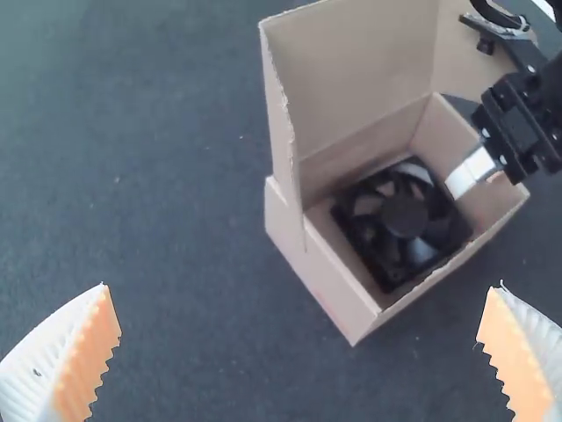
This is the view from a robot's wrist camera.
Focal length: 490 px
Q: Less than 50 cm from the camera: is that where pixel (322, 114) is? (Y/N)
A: Y
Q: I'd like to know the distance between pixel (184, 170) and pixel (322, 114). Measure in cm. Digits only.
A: 16.4
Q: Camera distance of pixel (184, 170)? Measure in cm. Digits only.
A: 44.6
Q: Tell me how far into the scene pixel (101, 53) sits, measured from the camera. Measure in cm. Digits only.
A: 51.4
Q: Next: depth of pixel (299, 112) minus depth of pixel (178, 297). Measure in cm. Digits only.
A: -5.8
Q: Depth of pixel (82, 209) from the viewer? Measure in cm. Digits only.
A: 41.6
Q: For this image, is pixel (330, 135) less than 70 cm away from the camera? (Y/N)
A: Y
